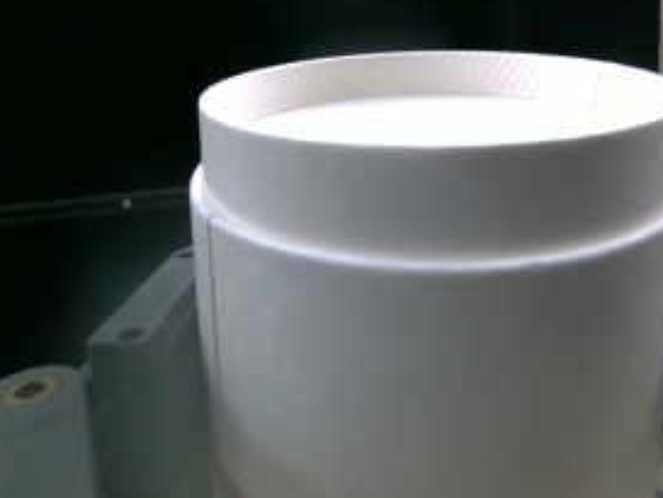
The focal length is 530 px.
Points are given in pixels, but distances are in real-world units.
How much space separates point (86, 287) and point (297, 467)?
1240mm

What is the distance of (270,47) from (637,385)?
1.323 meters

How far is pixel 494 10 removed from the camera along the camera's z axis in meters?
1.452

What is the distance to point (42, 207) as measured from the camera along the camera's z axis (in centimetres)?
113.7

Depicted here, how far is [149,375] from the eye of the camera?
0.234 ft

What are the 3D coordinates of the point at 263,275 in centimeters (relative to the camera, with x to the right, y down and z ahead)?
(-0.7, 0.3, 5.9)

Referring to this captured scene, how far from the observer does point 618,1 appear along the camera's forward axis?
46.66 inches

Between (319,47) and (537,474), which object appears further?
(319,47)

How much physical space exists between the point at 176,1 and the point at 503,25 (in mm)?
868

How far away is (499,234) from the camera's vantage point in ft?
0.168

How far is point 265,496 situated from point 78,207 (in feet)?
3.996

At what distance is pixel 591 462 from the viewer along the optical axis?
6.2cm

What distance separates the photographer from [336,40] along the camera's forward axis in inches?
52.49

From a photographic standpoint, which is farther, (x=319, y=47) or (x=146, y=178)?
(x=319, y=47)

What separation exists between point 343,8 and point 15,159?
0.823 metres

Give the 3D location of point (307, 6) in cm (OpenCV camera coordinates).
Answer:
(-5.8, -59.8, 129.2)

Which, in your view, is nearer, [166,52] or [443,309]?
[443,309]

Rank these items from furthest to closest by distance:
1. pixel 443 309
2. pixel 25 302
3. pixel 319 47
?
pixel 319 47 → pixel 25 302 → pixel 443 309

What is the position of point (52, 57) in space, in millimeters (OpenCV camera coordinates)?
(-565, -391, 1105)

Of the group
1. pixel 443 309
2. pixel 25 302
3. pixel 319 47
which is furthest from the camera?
pixel 319 47

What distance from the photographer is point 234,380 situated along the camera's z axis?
0.068m

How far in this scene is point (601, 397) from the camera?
0.196 feet
